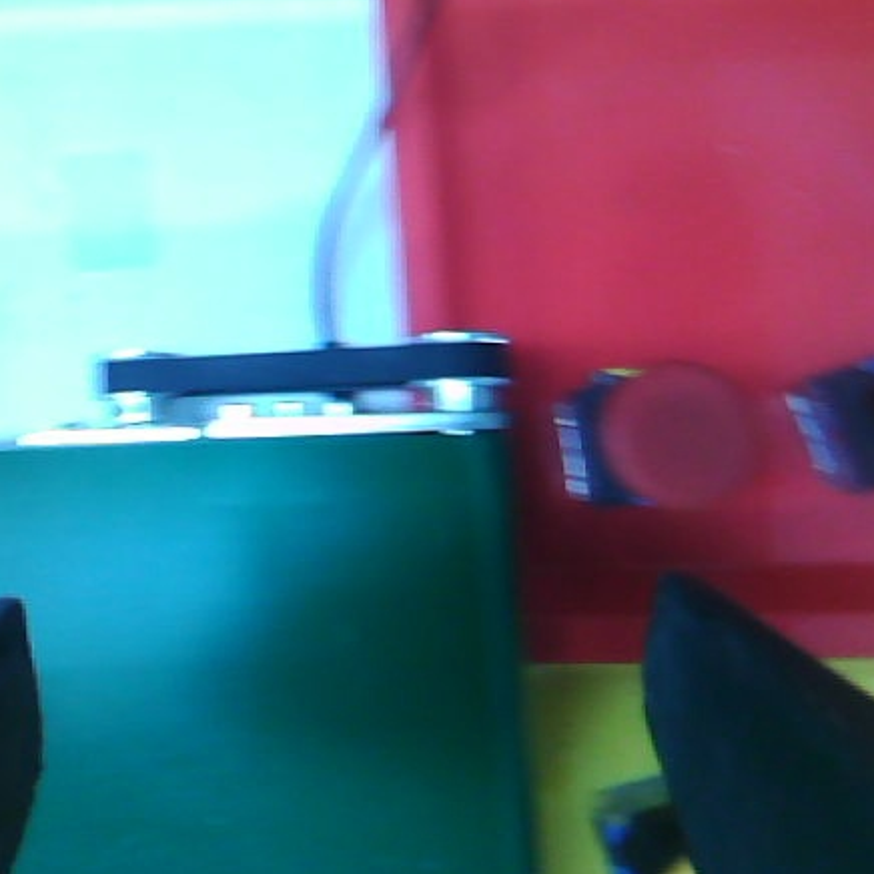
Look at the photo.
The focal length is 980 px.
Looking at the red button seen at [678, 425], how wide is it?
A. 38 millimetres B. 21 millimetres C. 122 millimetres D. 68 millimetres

A

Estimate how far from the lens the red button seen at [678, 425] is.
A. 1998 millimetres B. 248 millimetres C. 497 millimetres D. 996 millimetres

B

